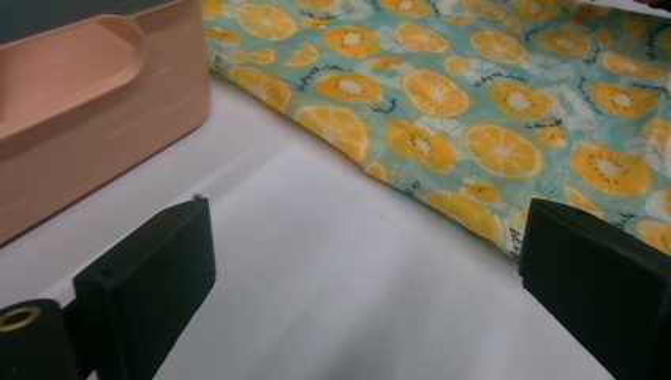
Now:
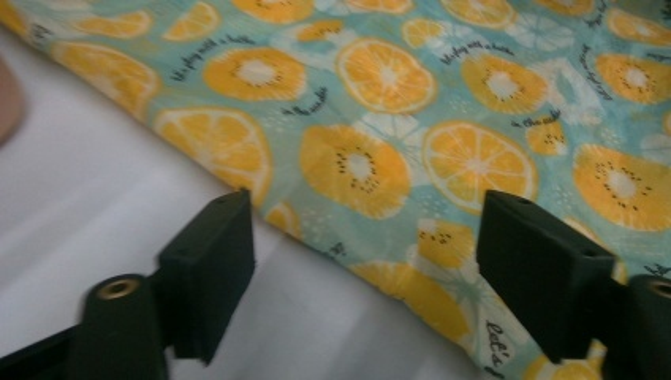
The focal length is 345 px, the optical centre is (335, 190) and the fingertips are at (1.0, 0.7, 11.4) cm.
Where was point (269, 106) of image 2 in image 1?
[363, 106]
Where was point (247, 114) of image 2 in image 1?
[351, 110]
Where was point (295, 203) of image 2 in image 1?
[385, 161]
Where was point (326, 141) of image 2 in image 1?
[401, 128]
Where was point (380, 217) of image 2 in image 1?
[439, 172]
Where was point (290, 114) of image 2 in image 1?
[377, 111]
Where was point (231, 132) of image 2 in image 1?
[344, 119]
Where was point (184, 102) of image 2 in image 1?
[311, 101]
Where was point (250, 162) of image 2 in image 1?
[357, 136]
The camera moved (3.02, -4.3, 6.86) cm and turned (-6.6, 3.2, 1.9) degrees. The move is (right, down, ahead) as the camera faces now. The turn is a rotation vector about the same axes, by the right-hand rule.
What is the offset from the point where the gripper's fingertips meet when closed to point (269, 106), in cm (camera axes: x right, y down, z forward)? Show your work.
Same point in image 1: (363, 106)
Lens distortion: small
Without the rotation = (363, 106) rotated by (6.6, -3.2, -1.9) degrees = (341, 62)
Disparity in x = 341 - 269 = 72 px
Pixels from centre = 341 - 335 = 6 px
Depth = (focal length · move right - pixels from centre · move ahead) / disparity = (345 · 3.02 - 6 · 6.86) / 72 = (1041.9 - 41.16) / 72 = 1000.74 / 72 = 13.9 cm
Right of the camera = (x - centre x) · depth / focal length = (269 - 335) · 13.9 / 345 = -2.7 cm
Down from the camera = (y - centre y) · depth / focal length = (106 - 190) · 13.9 / 345 = -3.4 cm
From the fingertips = (right, down, depth) - fingertips = (-2.7, -3.4, 13.9) - (1.0, 0.7, 11.4) = (-3.7, -4.1, 2.5) cm
Between the fingers? no
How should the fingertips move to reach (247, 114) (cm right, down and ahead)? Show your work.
Same point in image 1: (351, 110)
Lens distortion: small
Without the rotation = (351, 110) rotated by (6.6, -3.2, -1.9) degrees = (328, 67)
Disparity in x = 328 - 247 = 81 px
Pixels from centre = 328 - 335 = -7 px
Depth = (focal length · move right - pixels from centre · move ahead) / disparity = (345 · 3.02 - (-7) · 6.86) / 81 = (1041.9 - (-48.02)) / 81 = 1089.92 / 81 = 13.5 cm
Right of the camera = (x - centre x) · depth / focal length = (247 - 335) · 13.5 / 345 = -3.4 cm
Down from the camera = (y - centre y) · depth / focal length = (114 - 190) · 13.5 / 345 = -3.0 cm
From the fingertips = (right, down, depth) - fingertips = (-3.4, -3.0, 13.5) - (1.0, 0.7, 11.4) = (-4.4, -3.7, 2.1) cm
Between the fingers? no
